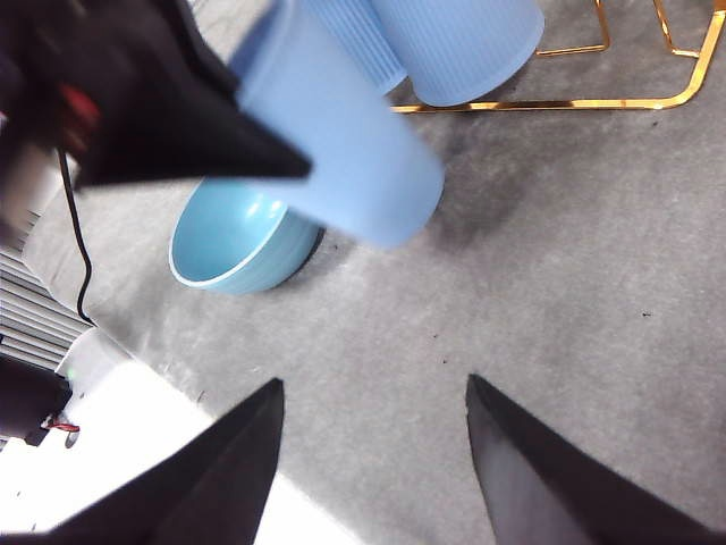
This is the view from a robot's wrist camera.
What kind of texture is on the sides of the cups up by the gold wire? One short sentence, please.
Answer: They have fine ribs running along their sides.
Judging from the image, how far is the bowl at <239, 243> from the spot at <635, 102>? Report lengths in cm. Return JSON.
Answer: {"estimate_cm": 28.6}
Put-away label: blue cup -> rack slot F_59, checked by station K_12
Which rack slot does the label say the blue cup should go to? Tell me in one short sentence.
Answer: The blue cup should go to rack slot F_59.
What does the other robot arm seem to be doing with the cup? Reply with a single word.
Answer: Moving
Distance of the spot at pixel <368, 216> from the lens? Report lengths in cm. Return JSON.
Answer: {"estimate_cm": 21.3}
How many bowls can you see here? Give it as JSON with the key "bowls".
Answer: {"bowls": 1}
